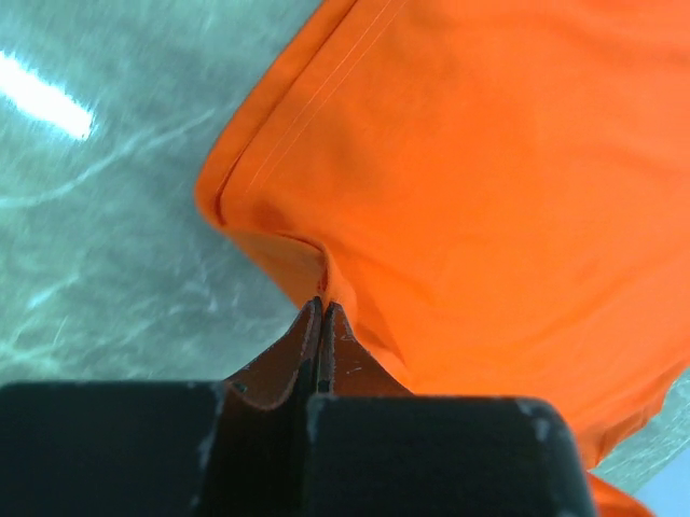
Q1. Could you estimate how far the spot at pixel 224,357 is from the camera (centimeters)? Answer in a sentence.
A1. Relative to the camera, the spot at pixel 224,357 sits at a depth of 24.9 cm.

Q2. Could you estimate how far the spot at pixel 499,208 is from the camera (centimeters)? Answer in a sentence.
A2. Relative to the camera, the spot at pixel 499,208 sits at a depth of 26.8 cm.

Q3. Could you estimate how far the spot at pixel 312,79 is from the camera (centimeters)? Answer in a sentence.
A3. Relative to the camera, the spot at pixel 312,79 sits at a depth of 18.9 cm.

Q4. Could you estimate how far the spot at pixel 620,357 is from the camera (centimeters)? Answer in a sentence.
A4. Relative to the camera, the spot at pixel 620,357 sits at a depth of 41.9 cm.

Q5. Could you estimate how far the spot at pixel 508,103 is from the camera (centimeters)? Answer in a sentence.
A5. Relative to the camera, the spot at pixel 508,103 sits at a depth of 23.2 cm.

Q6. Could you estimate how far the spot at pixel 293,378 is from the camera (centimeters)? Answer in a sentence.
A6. Relative to the camera, the spot at pixel 293,378 sits at a depth of 8.2 cm.

